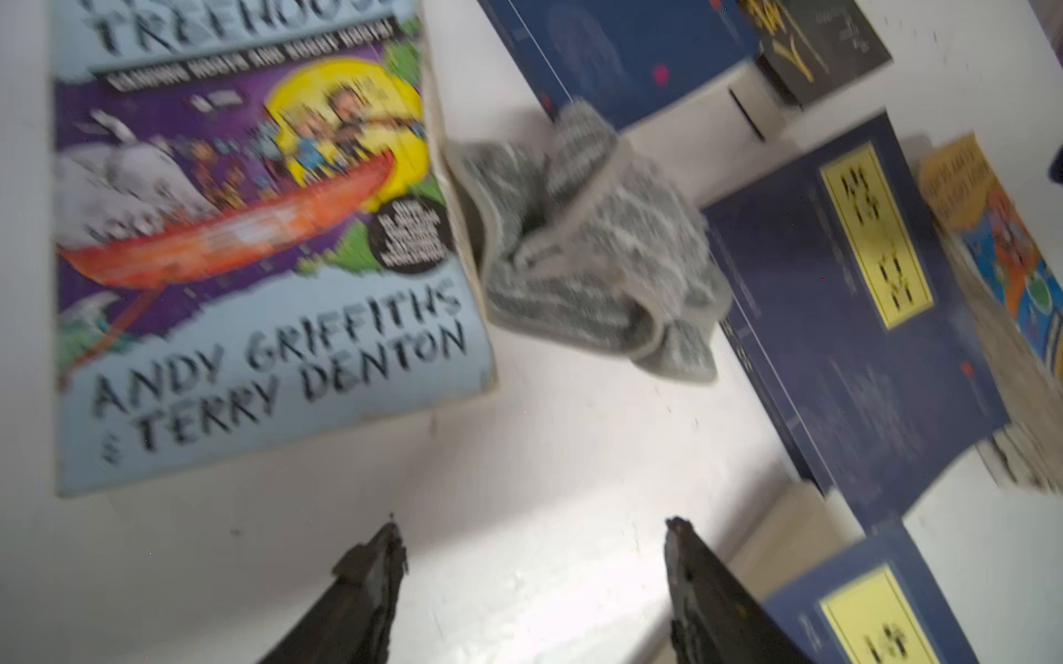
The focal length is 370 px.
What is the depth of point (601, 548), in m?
0.165
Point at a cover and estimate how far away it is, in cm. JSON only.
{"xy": [267, 310], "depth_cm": 12.6}
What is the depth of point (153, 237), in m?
0.124
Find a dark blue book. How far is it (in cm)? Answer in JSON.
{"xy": [850, 326], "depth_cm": 21.0}
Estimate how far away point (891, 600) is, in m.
0.153
